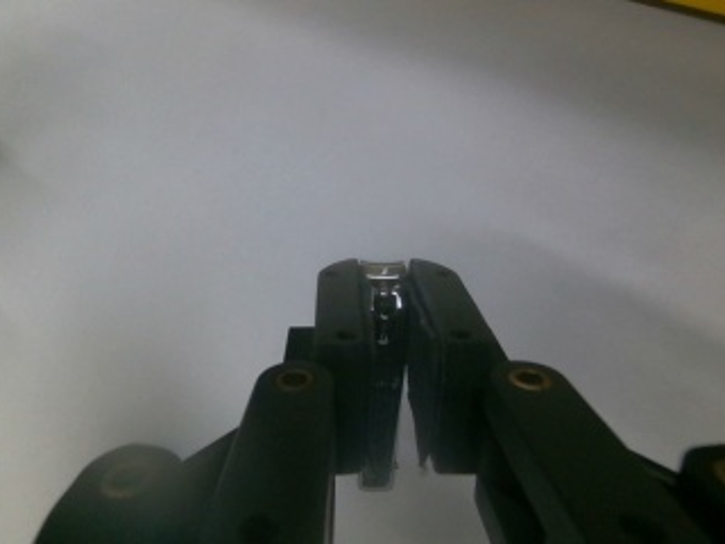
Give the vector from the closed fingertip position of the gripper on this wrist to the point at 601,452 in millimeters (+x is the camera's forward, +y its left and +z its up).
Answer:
(-56, -23, -14)

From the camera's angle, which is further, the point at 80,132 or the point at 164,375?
the point at 80,132

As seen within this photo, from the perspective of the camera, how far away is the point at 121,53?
0.264 meters

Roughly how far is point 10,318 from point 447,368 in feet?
0.682

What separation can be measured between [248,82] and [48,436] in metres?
0.170

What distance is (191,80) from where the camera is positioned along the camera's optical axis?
239 mm

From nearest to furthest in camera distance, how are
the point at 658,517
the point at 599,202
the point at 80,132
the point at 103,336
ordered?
the point at 658,517 → the point at 599,202 → the point at 103,336 → the point at 80,132

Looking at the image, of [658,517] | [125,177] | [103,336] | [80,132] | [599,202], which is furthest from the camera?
[80,132]

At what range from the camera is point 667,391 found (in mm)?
135

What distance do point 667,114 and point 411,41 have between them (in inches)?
4.06

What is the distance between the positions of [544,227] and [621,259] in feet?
0.080

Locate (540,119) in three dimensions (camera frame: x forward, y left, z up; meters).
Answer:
(0.180, -0.064, 0.055)

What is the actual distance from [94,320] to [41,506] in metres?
0.068

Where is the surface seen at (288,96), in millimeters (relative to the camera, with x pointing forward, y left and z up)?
(217, 33, 78)

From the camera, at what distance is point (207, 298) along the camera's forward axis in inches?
7.21

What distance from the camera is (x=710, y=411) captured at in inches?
5.14

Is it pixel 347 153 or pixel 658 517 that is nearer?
pixel 658 517

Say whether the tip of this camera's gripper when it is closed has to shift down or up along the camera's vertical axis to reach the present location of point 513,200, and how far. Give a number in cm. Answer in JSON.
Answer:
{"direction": "up", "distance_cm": 3.1}

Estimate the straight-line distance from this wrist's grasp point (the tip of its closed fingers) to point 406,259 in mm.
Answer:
59

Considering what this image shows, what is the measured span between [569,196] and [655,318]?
0.047 metres

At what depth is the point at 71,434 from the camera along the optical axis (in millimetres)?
173

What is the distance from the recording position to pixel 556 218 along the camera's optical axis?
16.3 centimetres

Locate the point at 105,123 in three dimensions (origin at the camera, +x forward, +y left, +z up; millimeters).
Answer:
(242, 130, 75)

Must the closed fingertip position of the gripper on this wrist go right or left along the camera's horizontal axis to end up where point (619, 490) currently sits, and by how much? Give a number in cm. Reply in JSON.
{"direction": "right", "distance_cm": 2.2}

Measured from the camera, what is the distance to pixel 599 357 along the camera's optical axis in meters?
0.142

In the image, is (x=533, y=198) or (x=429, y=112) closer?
(x=533, y=198)

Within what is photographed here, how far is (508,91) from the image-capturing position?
0.188 metres
